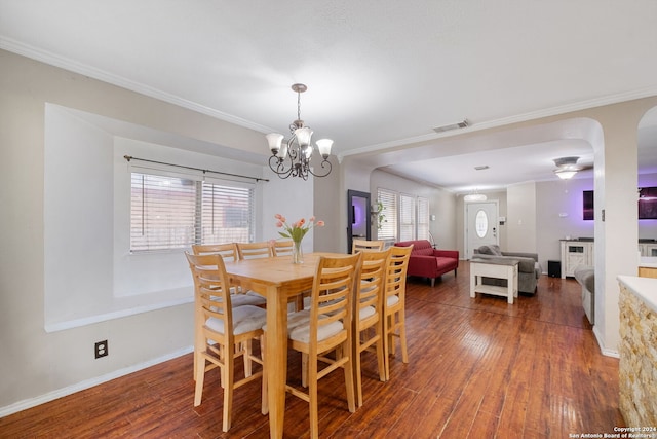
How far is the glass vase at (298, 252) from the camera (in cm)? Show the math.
Opposite edges: (296, 241), (298, 264)
Physical size ≈ 20.5 cm
Size in the image = √((298 - 296)² + (264 - 241)²) = 23 px
Focal length ≈ 280 px
Distance = focal length × physical size / size in the image = 280 × 20.5 / 23 = 249.6 cm
